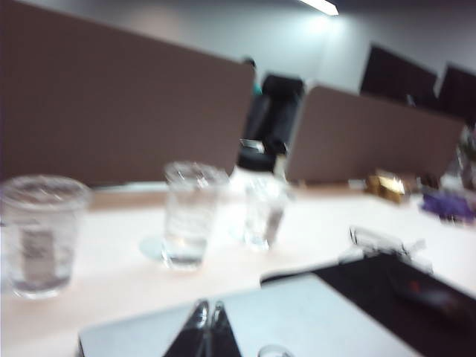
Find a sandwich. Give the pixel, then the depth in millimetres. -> not in view
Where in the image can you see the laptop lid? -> (297,320)
